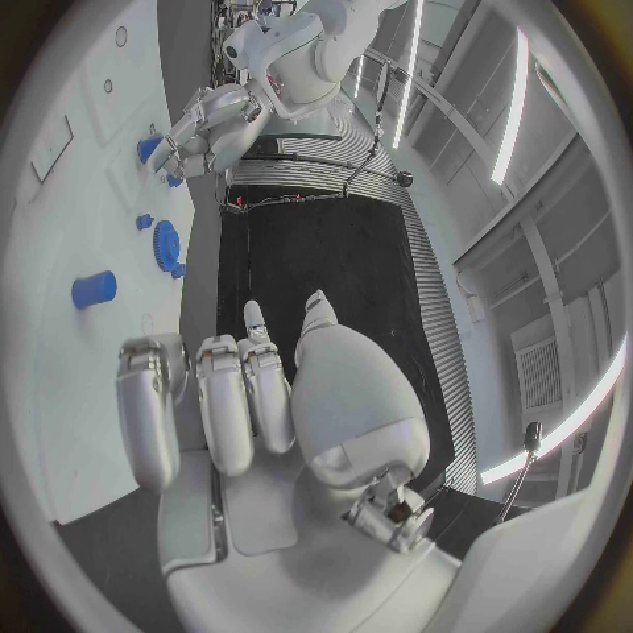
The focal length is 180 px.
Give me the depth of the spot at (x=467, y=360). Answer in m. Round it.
1.28 m.
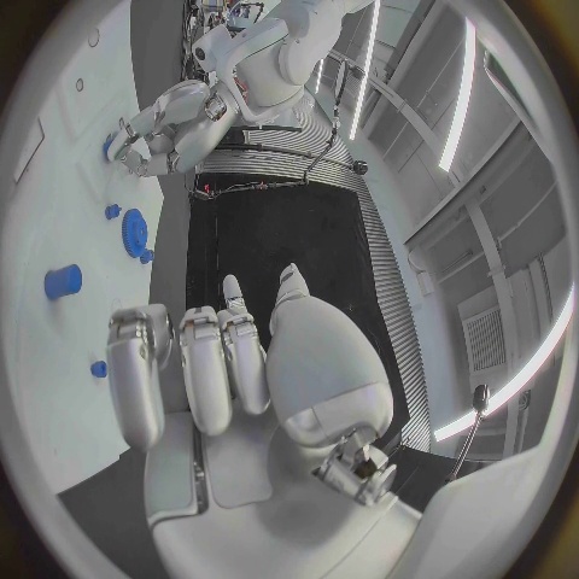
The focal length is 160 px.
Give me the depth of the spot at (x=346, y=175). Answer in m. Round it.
1.52 m.
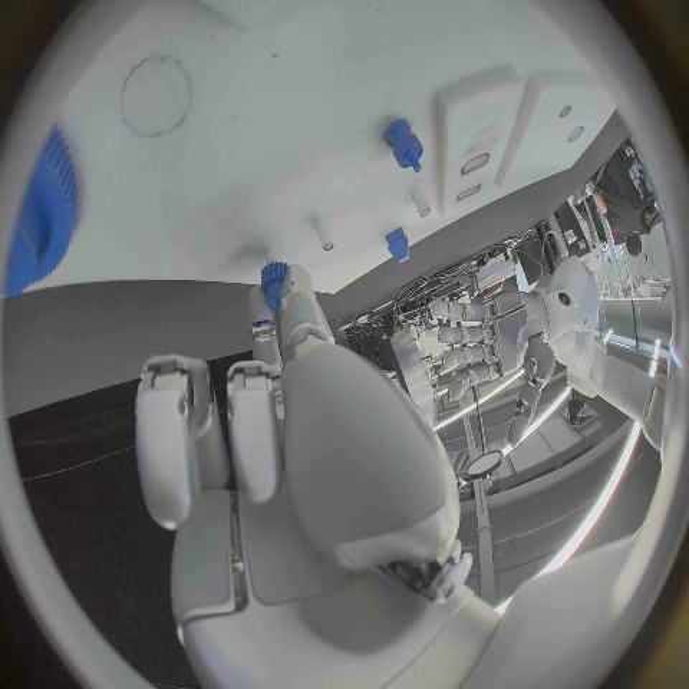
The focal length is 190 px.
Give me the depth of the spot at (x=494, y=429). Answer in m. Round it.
3.29 m.
